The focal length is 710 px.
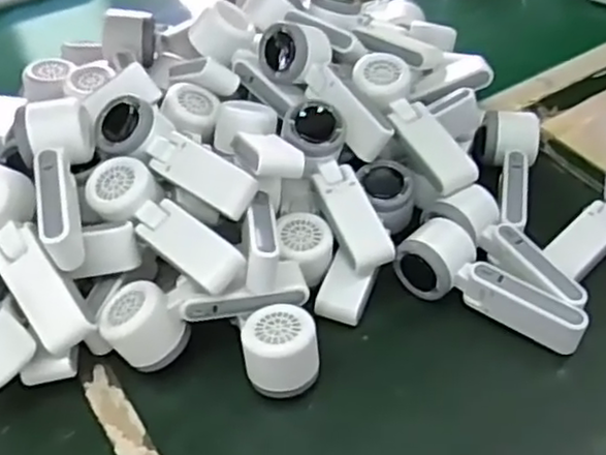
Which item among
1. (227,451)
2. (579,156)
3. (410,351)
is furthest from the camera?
(579,156)

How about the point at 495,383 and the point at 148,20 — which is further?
the point at 148,20

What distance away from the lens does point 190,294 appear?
22.60 inches

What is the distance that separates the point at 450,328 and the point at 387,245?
0.300 ft

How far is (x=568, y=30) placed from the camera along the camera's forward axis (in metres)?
1.070

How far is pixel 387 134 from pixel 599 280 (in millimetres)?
232

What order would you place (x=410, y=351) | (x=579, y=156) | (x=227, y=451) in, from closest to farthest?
1. (x=227, y=451)
2. (x=410, y=351)
3. (x=579, y=156)

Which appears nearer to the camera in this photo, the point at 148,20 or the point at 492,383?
the point at 492,383

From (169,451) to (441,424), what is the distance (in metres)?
0.211

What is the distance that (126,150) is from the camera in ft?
2.071

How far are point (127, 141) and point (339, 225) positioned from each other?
20.1 centimetres

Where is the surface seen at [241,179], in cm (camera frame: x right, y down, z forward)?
(-5.1, -4.0, 58.8)

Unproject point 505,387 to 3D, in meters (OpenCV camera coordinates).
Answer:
(0.165, 0.130, 0.568)

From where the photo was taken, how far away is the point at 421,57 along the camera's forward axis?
735mm

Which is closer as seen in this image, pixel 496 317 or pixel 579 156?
pixel 496 317

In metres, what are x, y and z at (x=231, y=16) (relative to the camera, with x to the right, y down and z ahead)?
(-0.073, -0.216, 0.734)

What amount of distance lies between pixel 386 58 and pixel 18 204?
365mm

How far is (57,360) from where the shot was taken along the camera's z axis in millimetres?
566

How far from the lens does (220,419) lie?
1.846 feet

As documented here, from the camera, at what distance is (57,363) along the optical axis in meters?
0.568

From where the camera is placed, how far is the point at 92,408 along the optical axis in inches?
22.44

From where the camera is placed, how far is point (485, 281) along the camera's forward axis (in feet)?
1.938

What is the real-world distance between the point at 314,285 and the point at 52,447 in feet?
0.811
